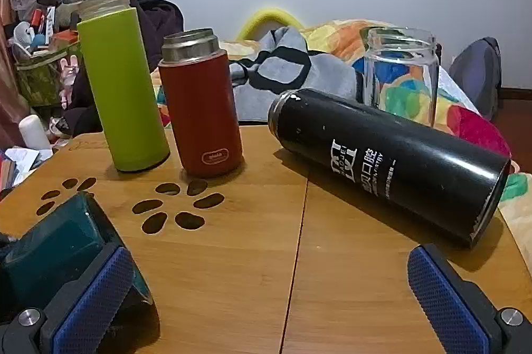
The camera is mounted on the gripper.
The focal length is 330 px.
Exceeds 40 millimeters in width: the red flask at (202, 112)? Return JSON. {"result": true}
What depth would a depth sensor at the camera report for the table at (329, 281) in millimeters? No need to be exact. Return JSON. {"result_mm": 180}
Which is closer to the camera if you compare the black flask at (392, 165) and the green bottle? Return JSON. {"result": "black flask"}
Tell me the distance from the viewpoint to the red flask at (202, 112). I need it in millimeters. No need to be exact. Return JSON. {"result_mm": 263}
